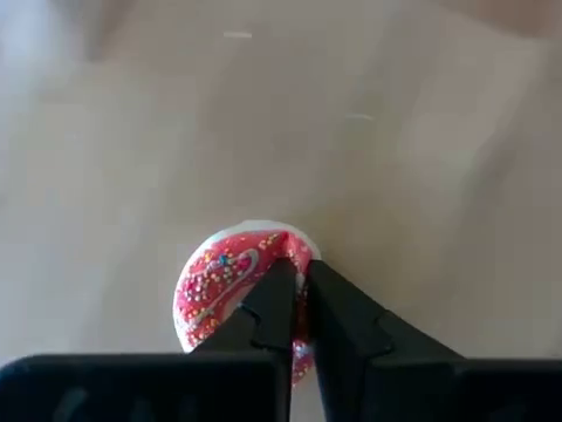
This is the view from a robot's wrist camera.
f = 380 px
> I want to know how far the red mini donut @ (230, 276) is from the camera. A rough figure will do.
About 10 cm.
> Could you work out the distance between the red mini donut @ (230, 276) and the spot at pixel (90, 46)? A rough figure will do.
About 9 cm.
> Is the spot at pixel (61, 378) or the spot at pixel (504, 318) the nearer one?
The spot at pixel (61, 378).
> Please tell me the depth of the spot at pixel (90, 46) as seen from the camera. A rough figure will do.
About 13 cm.
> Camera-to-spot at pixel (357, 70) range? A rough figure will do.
About 11 cm.
